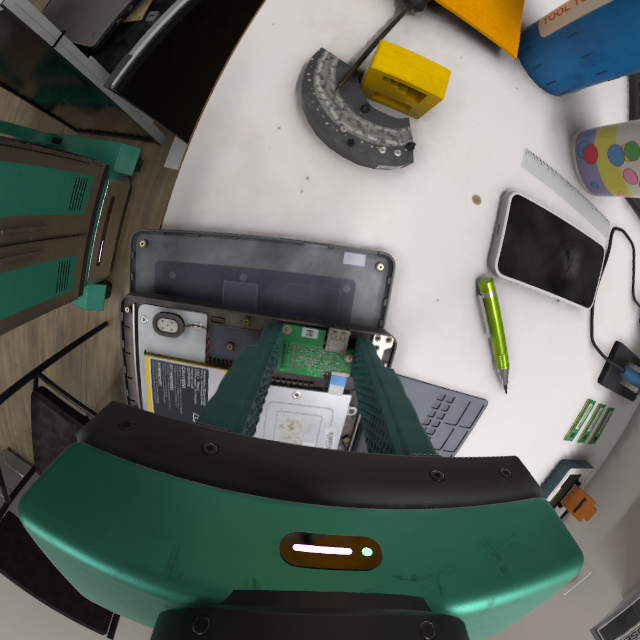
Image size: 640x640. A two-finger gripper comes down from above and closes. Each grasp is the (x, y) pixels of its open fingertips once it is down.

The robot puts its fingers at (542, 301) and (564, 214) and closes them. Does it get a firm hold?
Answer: Yes

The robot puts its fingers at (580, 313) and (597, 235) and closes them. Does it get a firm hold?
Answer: No

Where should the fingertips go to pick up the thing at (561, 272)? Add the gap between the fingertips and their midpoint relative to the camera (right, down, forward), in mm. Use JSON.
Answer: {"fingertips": [[542, 302], [562, 212]], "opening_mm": 90, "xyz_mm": [221, -59, 222]}

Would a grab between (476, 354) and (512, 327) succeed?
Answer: Yes

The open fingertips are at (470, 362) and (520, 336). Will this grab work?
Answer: Yes

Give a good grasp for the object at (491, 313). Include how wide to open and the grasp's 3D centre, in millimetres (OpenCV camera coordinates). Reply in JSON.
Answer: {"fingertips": [[477, 349], [509, 331]], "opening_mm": 37, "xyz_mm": [155, 18, 239]}

